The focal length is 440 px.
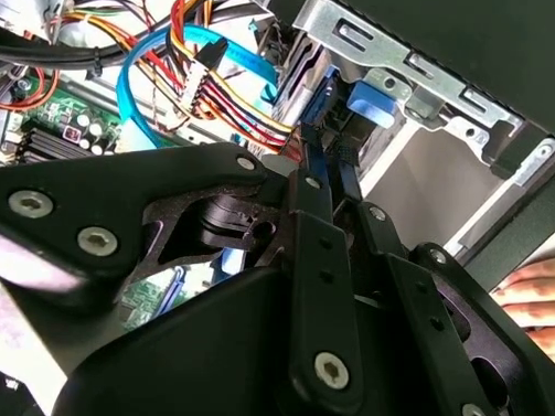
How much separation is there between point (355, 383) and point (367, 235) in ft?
0.18

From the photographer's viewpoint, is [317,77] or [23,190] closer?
[23,190]

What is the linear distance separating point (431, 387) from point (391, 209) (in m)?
0.21

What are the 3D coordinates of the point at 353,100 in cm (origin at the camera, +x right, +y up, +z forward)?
(2.6, 3.6, 14.6)

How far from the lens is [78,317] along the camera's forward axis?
7.1cm

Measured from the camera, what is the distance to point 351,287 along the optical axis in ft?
0.27

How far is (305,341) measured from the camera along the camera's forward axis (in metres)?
0.07

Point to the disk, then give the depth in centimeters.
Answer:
(326, 130), 16.0 centimeters

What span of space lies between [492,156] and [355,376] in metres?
0.12

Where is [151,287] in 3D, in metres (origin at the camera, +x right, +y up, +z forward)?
(-0.112, -0.071, 0.398)

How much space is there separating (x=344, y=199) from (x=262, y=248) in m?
0.04

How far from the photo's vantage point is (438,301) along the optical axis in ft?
0.30

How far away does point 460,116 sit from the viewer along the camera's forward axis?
0.492 feet

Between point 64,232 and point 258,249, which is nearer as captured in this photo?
point 64,232

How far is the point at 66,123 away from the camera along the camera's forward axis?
1.015 ft

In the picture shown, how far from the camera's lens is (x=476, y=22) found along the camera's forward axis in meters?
0.12

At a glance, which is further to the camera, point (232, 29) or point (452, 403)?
point (232, 29)

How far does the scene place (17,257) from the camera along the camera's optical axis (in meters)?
0.07
